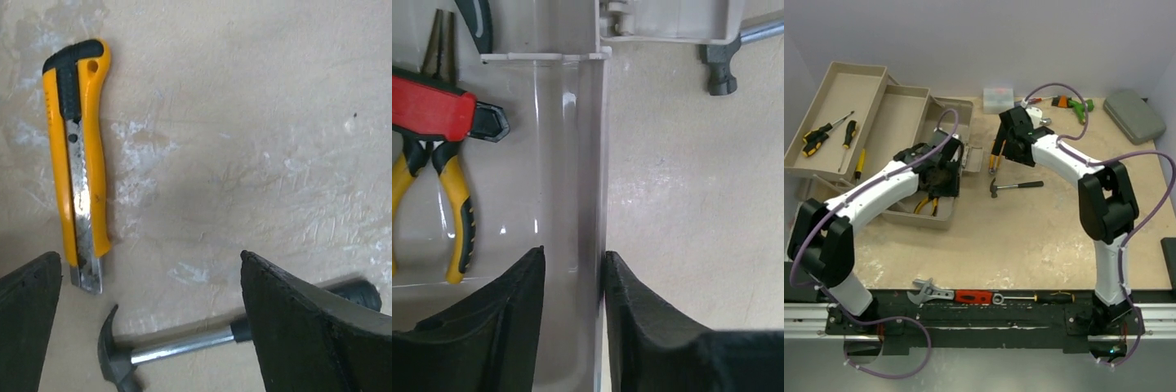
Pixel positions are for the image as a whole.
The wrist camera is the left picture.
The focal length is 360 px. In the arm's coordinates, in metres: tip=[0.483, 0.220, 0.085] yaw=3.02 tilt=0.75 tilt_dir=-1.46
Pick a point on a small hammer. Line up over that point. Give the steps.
Small hammer: at (169, 347)
Spot straight below the gripper: (174, 235)
Offset right in the picture: about -0.002 m
Offset up in the picture: about -0.069 m
Picture right, in the arm's axes = (cos(yaw), sin(yaw)) = (cos(3.02), sin(3.02)) = (-0.993, 0.121)
Picture up, in the arm's axes = (-sin(yaw), cos(yaw)) = (-0.121, -0.993)
Move = offset right * picture right + offset up * picture up = -0.002 * (-0.993, 0.121) + (-0.069) * (-0.121, -0.993) = (0.010, 0.068) m
Goal = tip + move = (0.483, 0.220) + (0.010, 0.068) = (0.493, 0.288) m
Distance to move = sqrt(0.010^2 + 0.068^2) = 0.069 m
Lined up already (within 0.02 m)? 0.069 >= 0.02, so no
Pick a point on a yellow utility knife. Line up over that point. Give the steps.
Yellow utility knife: at (79, 155)
Spot straight below the gripper: (174, 235)
Offset right in the picture: about -0.051 m
Offset up in the picture: about 0.047 m
Picture right, in the arm's axes = (cos(yaw), sin(yaw)) = (cos(3.02), sin(3.02)) = (-0.993, 0.121)
Picture up, in the arm's axes = (-sin(yaw), cos(yaw)) = (-0.121, -0.993)
Move = offset right * picture right + offset up * picture up = -0.051 * (-0.993, 0.121) + 0.047 * (-0.121, -0.993) = (0.045, -0.053) m
Goal = tip + move = (0.483, 0.220) + (0.045, -0.053) = (0.528, 0.167) m
Distance to move = sqrt(0.045^2 + (-0.053)^2) = 0.070 m
Lined up already (within 0.02 m)? 0.070 >= 0.02, so no
